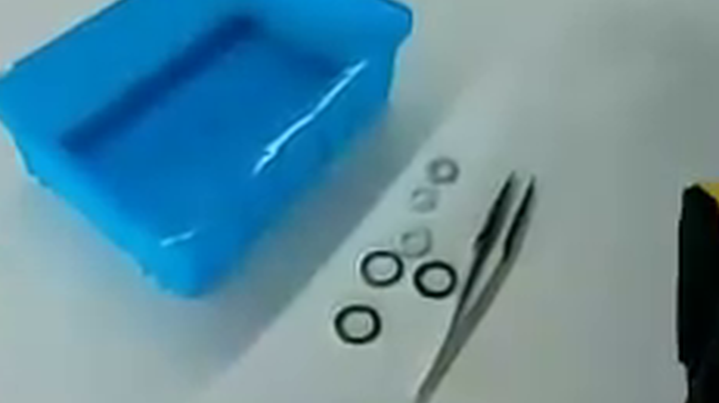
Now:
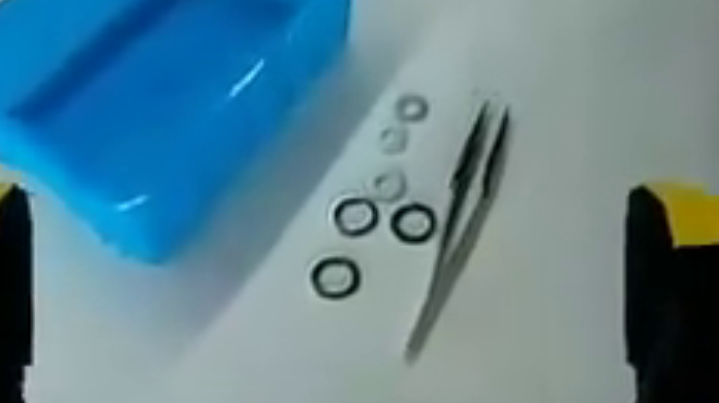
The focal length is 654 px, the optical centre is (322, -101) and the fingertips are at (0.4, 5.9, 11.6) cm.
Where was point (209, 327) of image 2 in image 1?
[237, 360]
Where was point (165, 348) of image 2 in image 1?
[192, 376]
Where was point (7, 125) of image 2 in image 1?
[56, 154]
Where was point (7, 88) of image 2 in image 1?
[59, 119]
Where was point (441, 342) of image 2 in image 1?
[453, 388]
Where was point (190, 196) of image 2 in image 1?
[230, 237]
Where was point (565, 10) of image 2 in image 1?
[597, 85]
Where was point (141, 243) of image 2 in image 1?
[180, 277]
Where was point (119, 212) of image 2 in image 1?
[162, 247]
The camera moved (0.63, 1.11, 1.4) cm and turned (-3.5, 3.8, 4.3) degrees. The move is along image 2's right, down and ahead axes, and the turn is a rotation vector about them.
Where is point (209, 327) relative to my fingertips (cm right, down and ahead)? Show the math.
Same point in image 1: (237, 360)
Lens distortion: too large to triangulate
Depth by eye ≈ 18.8 cm
Right of the camera ≈ -3.9 cm
Down from the camera ≈ 14.7 cm
Offset = (right, down, depth) − fingertips = (-3.9, 14.7, 18.8) − (0.4, 5.9, 11.6) = (-4.3, 8.8, 7.2) cm
Would the fingertips close on that exact spot? no
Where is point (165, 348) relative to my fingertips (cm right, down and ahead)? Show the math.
Same point in image 1: (192, 376)
Lens distortion: too large to triangulate
Depth by eye ≈ 18.0 cm
Right of the camera ≈ -5.3 cm
Down from the camera ≈ 15.3 cm
Offset = (right, down, depth) − fingertips = (-5.3, 15.3, 18.0) − (0.4, 5.9, 11.6) = (-5.7, 9.4, 6.4) cm
Would the fingertips close on that exact spot? no
